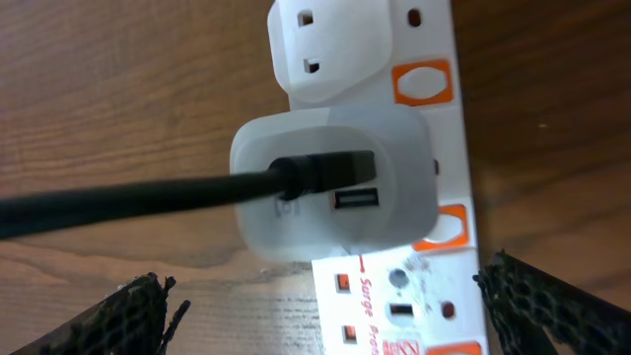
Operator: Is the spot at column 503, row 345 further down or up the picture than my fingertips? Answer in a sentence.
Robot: In the picture, the spot at column 503, row 345 appears further down.
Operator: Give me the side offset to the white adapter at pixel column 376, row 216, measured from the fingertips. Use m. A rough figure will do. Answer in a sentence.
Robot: Seen from the wrist camera, the white adapter at pixel column 376, row 216 is offset from the fingertips by 0.02 m to the right.
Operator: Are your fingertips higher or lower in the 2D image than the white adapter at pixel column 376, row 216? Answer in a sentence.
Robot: In the 2D image, the fingertips appear lower than the white adapter at pixel column 376, row 216.
